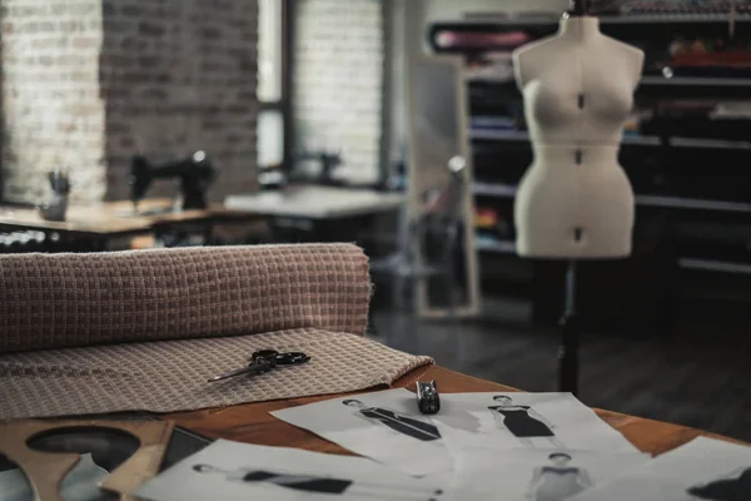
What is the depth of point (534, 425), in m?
1.401
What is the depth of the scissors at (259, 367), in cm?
163.1
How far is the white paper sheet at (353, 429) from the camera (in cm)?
137.3
